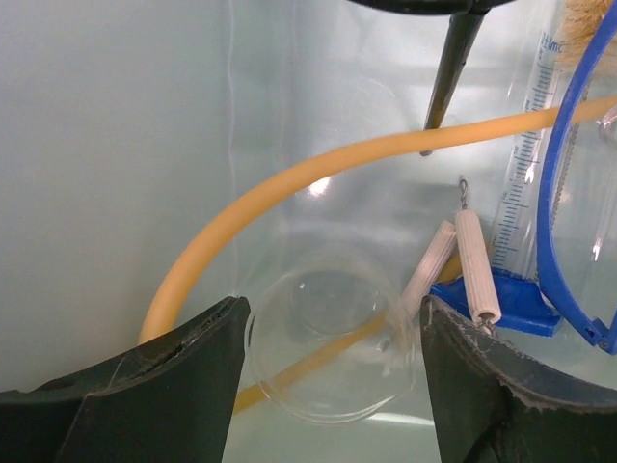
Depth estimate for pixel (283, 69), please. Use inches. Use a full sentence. The image puts pixel (283, 69) at a depth of 7.7 inches.
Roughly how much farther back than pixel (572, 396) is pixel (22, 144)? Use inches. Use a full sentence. From the viewpoint, pixel (22, 144) is farther than pixel (572, 396) by approximately 1.2 inches.
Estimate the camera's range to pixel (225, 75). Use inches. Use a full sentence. Pixel (225, 75) is at a depth of 6.6 inches.
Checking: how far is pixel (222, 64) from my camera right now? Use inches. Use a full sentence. Measured from the camera, pixel (222, 64) is 6.5 inches away.
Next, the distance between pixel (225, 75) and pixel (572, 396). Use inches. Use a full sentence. Between pixel (225, 75) and pixel (572, 396), the distance is 6.2 inches.
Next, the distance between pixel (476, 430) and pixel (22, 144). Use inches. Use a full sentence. The Euclidean distance from pixel (476, 430) to pixel (22, 144) measures 4.3 inches.
